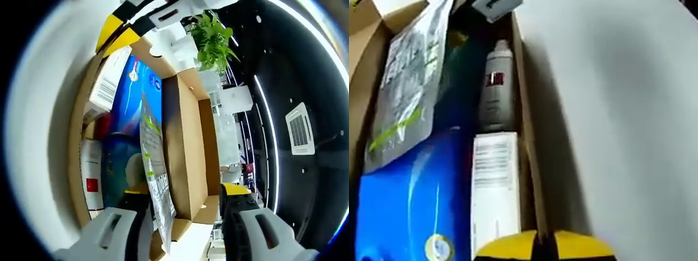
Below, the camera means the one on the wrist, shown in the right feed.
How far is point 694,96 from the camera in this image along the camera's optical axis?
0.208 meters

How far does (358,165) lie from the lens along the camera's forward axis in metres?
0.178

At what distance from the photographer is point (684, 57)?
23.4cm

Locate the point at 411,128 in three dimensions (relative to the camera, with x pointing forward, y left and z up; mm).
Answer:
(164, 81, 1)

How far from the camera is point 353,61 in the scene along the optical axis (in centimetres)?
19.4

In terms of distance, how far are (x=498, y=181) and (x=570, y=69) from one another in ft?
0.535

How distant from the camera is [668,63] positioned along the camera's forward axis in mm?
234

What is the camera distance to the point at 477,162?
0.473 feet

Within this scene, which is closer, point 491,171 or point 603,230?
point 491,171

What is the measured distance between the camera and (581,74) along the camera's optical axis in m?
0.247

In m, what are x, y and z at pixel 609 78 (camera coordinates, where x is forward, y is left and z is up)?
(0.239, -0.089, 0.055)

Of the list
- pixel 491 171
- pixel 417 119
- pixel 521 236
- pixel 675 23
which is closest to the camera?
pixel 521 236

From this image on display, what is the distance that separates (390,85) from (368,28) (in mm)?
105

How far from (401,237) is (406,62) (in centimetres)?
14.2

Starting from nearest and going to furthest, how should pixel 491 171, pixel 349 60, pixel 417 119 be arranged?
pixel 491 171 < pixel 417 119 < pixel 349 60

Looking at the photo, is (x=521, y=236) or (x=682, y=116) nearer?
(x=521, y=236)

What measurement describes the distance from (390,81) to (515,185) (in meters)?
0.157

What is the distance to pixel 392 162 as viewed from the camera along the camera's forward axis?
168 mm

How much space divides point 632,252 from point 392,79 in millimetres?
252

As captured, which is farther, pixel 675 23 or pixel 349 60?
pixel 675 23

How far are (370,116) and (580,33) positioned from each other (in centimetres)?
25.7

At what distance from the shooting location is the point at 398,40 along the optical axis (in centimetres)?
22.0

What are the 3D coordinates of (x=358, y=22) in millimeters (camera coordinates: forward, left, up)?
(226, 204, 129)
